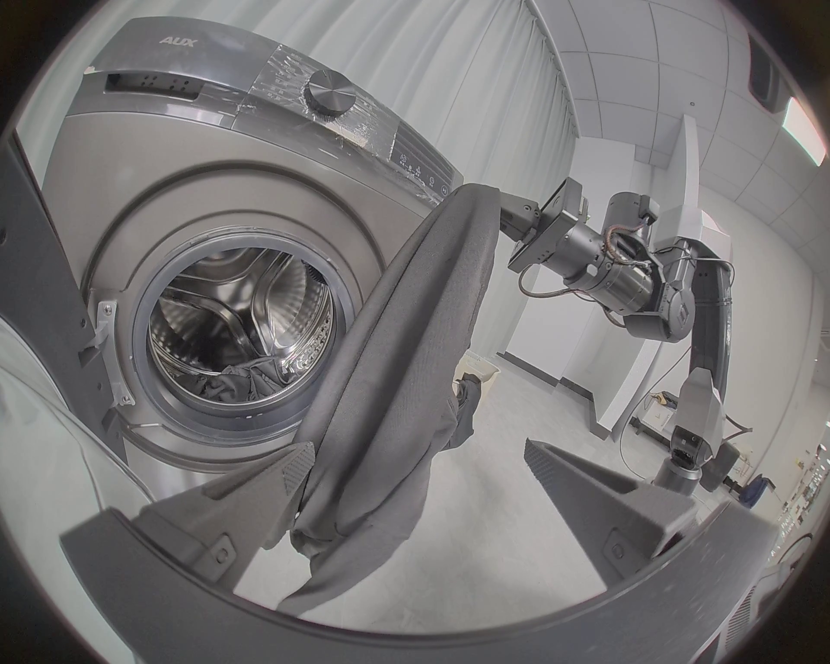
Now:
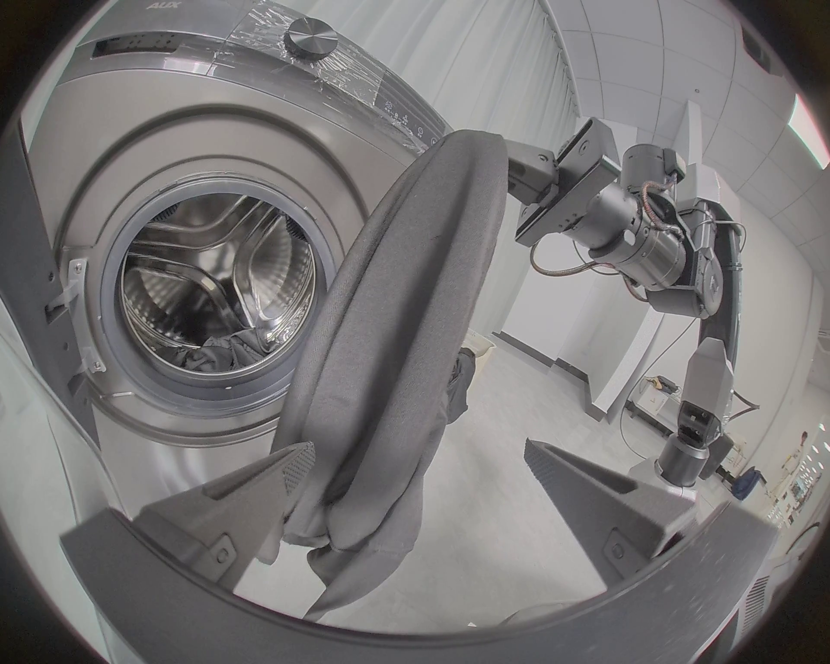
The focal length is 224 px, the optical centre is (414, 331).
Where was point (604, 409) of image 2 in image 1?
[609, 427]
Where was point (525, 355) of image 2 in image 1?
[529, 375]
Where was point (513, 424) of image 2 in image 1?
[518, 446]
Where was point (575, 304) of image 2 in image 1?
[578, 323]
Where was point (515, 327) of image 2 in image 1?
[519, 348]
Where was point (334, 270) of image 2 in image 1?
[353, 314]
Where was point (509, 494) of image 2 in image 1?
[513, 515]
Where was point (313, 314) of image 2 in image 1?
[333, 348]
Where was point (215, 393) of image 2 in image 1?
[237, 422]
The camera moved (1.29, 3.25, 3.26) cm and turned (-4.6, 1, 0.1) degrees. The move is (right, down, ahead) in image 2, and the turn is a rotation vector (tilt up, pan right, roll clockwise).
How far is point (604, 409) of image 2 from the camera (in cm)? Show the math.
Match in image 1: (609, 427)
Lens distortion: too large to triangulate
Depth by eye ≈ 131.5 cm
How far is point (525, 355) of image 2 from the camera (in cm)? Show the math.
Match in image 1: (529, 375)
Lens distortion: too large to triangulate
Depth by eye ≈ 226.5 cm
